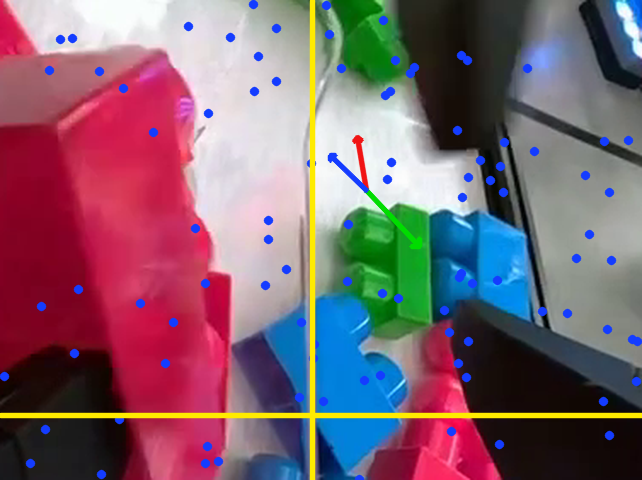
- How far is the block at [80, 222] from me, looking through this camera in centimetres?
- 7.2 centimetres
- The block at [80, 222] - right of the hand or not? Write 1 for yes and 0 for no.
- 0
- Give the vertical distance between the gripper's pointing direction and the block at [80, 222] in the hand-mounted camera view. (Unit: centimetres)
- up 3.2 centimetres
